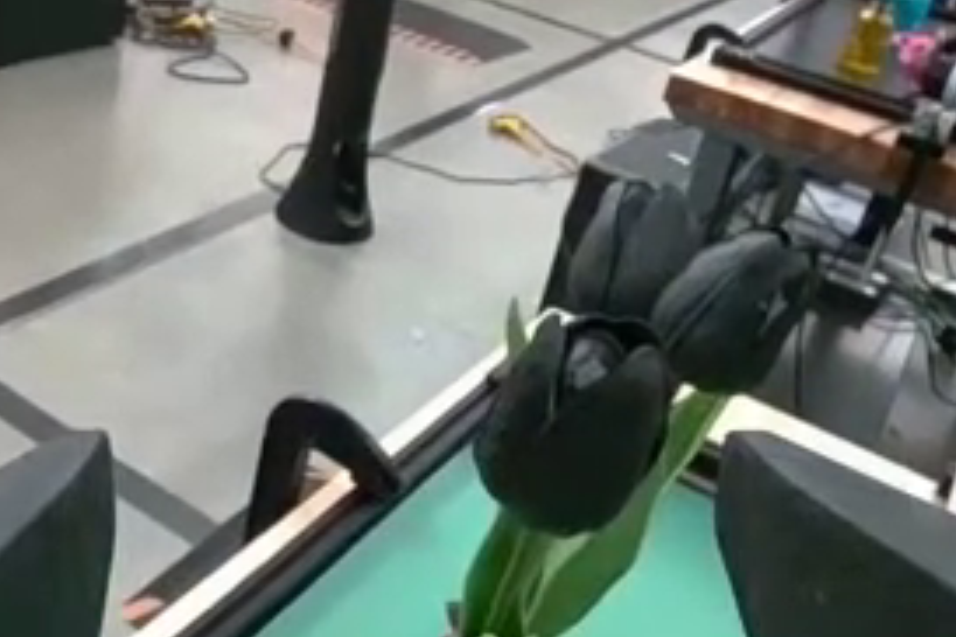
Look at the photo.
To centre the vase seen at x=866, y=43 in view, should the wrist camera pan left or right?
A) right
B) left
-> A
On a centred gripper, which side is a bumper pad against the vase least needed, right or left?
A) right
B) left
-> B
